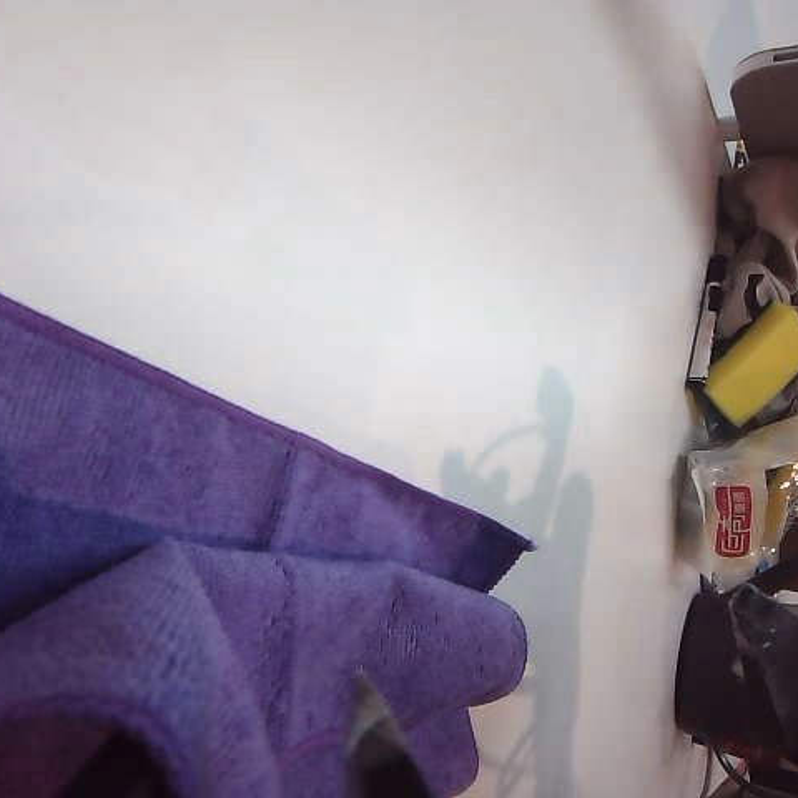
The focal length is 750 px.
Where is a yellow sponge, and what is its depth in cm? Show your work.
Position in the image: (762, 363)
Edges: (734, 339), (784, 388)
Size in pixels = √((784 − 734)² + (388 − 339)²) = 70 px
Real size ≈ 7.0 cm
Distance from the camera = focal length × real size ÷ size in pixels = 750 × 7.0 ÷ 70 = 75.0 cm
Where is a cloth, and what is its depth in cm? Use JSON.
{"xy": [42, 464], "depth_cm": 16.5}
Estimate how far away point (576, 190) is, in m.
0.430
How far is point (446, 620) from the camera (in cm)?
28.1
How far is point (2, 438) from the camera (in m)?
0.157
